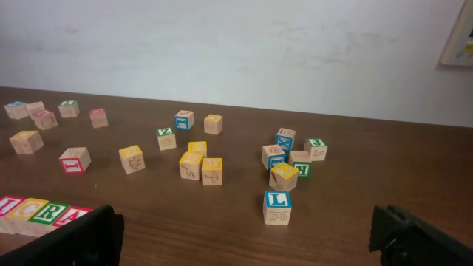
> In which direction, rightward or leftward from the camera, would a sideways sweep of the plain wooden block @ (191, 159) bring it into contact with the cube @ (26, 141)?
leftward
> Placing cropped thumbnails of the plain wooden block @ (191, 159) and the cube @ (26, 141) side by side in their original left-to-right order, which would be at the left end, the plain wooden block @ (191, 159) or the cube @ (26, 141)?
the cube
